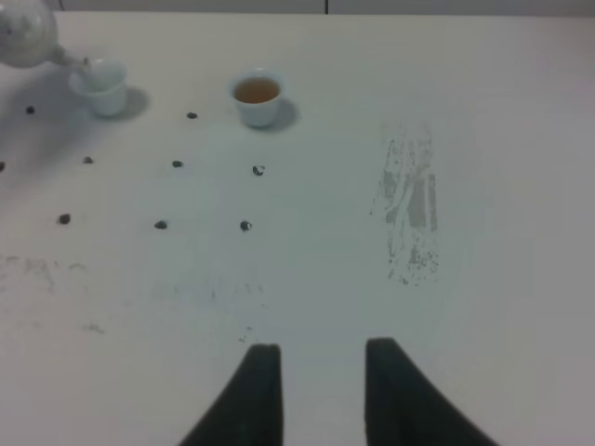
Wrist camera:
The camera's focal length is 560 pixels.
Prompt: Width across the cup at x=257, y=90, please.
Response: 5.0 cm

